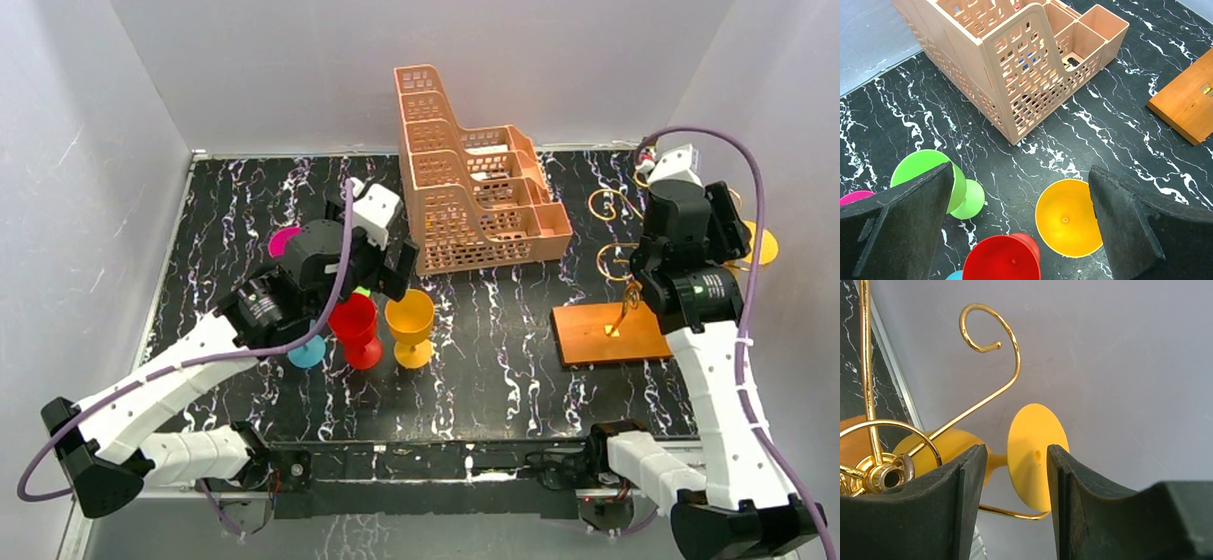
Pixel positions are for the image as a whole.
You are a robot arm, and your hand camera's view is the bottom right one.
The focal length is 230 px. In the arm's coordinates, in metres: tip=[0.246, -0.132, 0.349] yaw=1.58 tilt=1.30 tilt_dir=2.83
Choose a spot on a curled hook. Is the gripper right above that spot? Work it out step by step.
Curled hook: pixel (1016, 354)
Where the gripper would land: (1014, 448)
Gap right in the image ≈ 0.003 m
Gap up in the image ≈ 0.071 m
Image right, in the arm's axes = (cos(yaw), sin(yaw)) = (cos(1.58), sin(1.58)) = (-0.009, 1.000)
Image up, in the arm's axes = (-sin(yaw), cos(yaw)) = (-1.000, -0.009)
Move = gap right × image right + gap up × image up = 0.003 × (-0.009, 1.000) + 0.071 × (-1.000, -0.009) = (-0.071, 0.002) m
New position = tip + move = (0.246, -0.132) + (-0.071, 0.002) = (0.175, -0.130) m
Length of the move = √((-0.071)² + 0.002²) = 0.071 m
Lined up (within 0.02 m)? 0.071 ≥ 0.02, so no
